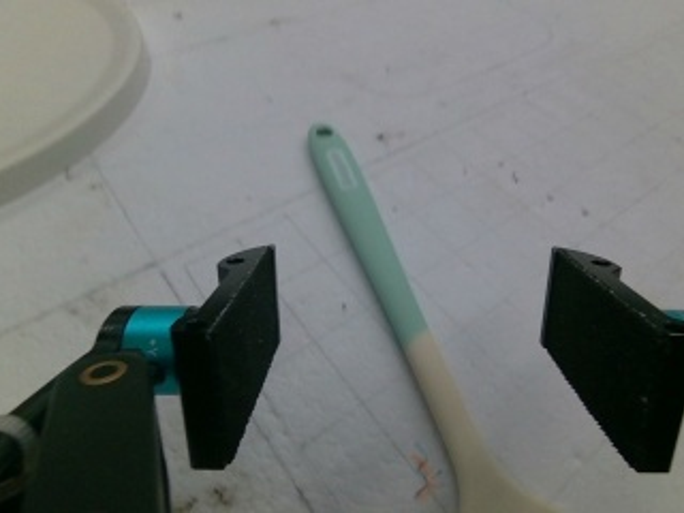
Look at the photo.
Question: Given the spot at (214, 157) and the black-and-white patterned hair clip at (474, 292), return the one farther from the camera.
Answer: Not in this picture.

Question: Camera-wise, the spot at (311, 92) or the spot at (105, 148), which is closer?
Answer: spot at (105, 148)

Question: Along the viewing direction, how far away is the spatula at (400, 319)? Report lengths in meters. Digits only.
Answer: 0.139

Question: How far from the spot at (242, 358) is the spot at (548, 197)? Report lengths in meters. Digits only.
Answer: 0.148

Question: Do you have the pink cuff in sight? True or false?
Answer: False.

